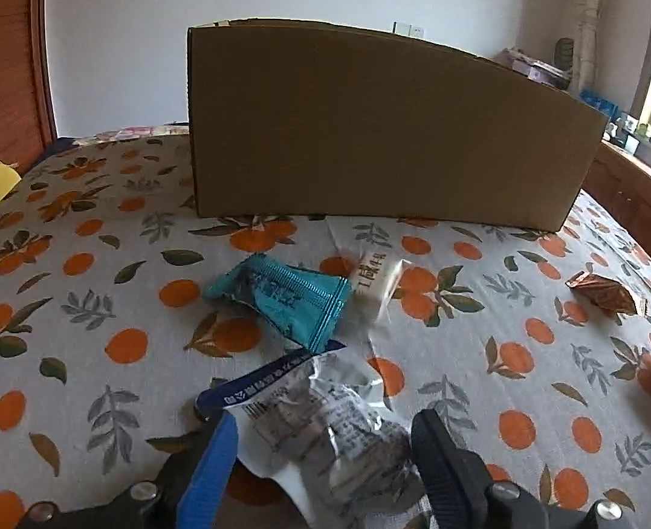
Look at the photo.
Input: Guess how far pixel (469, 283) is from the lens.
Output: 0.210 metres
Input: Where in the image can you see the cardboard box?
Output: (383, 134)
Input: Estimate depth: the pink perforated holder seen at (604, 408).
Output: no pink perforated holder in this image
Input: At which pixel can you see the silver packet, and how far away, in m?
Output: (329, 436), 0.104 metres
